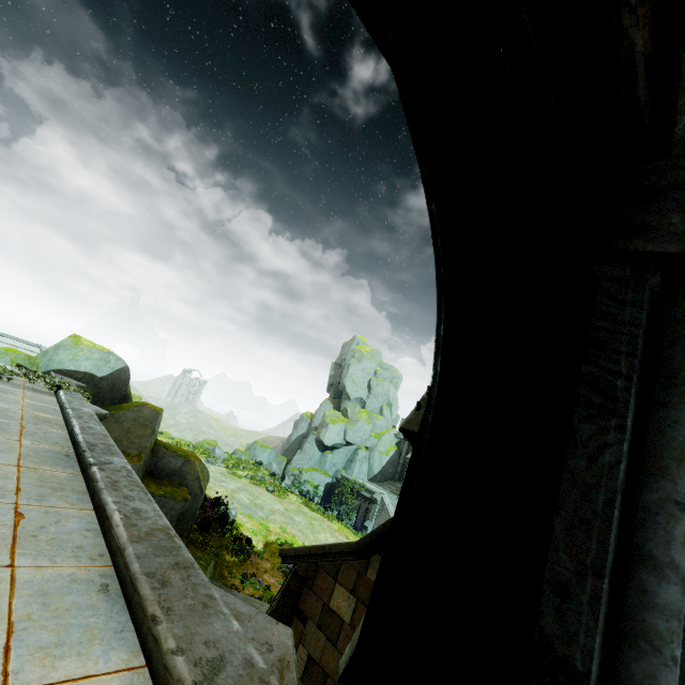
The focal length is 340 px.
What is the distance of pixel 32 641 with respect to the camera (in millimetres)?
2264

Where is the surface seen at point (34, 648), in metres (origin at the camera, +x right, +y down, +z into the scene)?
(-2.00, 1.98, 2.22)

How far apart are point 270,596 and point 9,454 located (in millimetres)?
13856

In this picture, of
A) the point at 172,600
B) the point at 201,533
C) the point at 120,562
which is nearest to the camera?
the point at 172,600

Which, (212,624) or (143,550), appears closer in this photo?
(212,624)

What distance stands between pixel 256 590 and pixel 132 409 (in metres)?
9.69

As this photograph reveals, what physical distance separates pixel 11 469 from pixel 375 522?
3051 centimetres

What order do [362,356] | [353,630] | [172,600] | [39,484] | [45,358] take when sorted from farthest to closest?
[362,356], [45,358], [353,630], [39,484], [172,600]

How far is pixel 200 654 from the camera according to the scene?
7.69ft

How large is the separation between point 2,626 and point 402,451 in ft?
131

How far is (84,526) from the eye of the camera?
387cm

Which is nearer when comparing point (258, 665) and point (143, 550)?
point (258, 665)

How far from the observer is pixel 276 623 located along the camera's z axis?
3.01 m

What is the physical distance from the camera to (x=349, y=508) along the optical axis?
109 ft

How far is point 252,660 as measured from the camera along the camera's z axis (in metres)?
2.45

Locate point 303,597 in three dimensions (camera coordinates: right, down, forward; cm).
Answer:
(-79, 515, 691)

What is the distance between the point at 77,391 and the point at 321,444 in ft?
99.9

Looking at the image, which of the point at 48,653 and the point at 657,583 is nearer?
the point at 657,583

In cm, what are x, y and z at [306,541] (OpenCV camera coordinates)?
(-246, 1363, 2352)

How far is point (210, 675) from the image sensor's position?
2.20m

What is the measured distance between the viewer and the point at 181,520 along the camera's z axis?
1528 cm

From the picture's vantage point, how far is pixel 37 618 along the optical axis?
8.06 feet

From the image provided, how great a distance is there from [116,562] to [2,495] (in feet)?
6.19
